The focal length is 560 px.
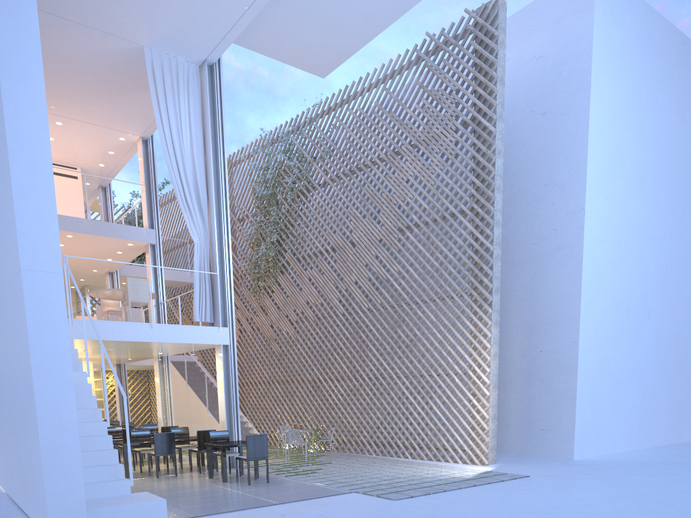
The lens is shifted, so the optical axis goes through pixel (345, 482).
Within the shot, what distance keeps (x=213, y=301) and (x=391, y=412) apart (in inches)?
88.0

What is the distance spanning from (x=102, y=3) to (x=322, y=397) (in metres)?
4.17

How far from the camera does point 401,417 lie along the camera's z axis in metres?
6.20

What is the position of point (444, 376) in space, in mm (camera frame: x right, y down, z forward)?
(1017, -1093, 5714)

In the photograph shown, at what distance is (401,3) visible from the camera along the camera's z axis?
4.65 m

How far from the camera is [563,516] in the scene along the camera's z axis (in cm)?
330

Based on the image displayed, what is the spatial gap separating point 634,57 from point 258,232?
15.1 feet

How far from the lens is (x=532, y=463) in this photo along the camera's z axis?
5.62m

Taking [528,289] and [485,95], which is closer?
[485,95]

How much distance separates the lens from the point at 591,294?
567cm

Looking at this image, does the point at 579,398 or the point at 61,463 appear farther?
the point at 579,398

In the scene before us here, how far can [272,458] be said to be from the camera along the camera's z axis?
6.39 m

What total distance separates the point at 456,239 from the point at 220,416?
9.51 feet

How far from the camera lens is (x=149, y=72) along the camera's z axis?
4840 mm

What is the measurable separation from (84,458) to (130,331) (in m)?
1.72

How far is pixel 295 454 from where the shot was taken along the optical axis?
6819 mm

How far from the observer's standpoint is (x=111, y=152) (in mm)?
6870

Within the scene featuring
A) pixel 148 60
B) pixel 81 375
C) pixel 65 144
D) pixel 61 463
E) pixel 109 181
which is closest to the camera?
pixel 61 463

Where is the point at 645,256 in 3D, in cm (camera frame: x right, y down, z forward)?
(337, -254, 624)

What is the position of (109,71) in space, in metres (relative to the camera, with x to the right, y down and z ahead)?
(-2.19, -3.82, 5.16)

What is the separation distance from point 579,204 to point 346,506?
411 cm

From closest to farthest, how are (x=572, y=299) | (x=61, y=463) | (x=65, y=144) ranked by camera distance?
(x=61, y=463)
(x=572, y=299)
(x=65, y=144)

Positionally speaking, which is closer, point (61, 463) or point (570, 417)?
point (61, 463)
